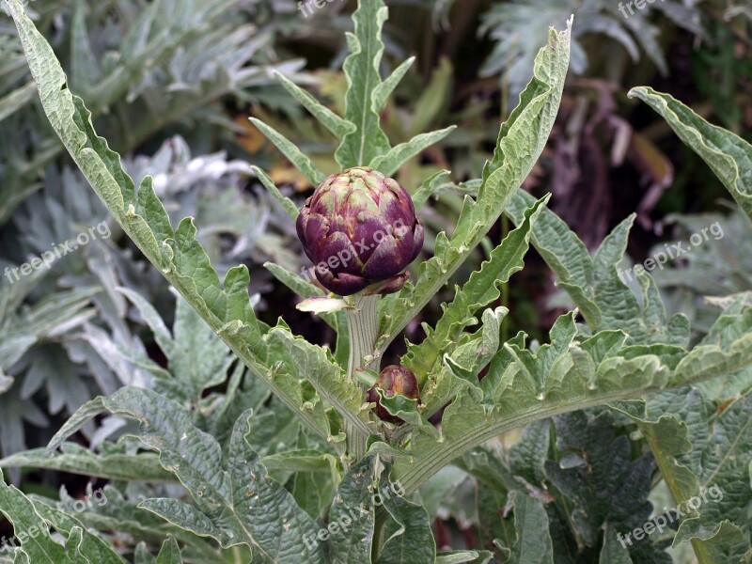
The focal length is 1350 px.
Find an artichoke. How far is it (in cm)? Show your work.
Location: (359, 231)
Edges: (348, 168), (374, 290)
Size in the image = √((374 - 348)² + (290 - 168)²) = 125 px
True size ≈ 8.8 cm
Distance from the camera = focal length · true size / size in the image = 1350 · 8.8 / 125 = 95.0 cm
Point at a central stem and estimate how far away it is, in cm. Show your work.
Location: (360, 355)
Edges: (354, 459), (364, 297)
Size in the image = √((364 - 354)² + (459 - 297)²) = 162 px
True size ≈ 12.3 cm
Distance from the camera = focal length · true size / size in the image = 1350 · 12.3 / 162 = 102.5 cm
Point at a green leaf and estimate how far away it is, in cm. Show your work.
Location: (493, 184)
Edges: (381, 351), (570, 23)
Size in the image = √((570 - 381)² + (351 - 23)²) = 379 px
True size ≈ 26.7 cm
Distance from the camera = focal length · true size / size in the image = 1350 · 26.7 / 379 = 95.1 cm
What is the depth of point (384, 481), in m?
1.02
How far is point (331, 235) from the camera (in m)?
0.95
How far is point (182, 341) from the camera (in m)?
1.33
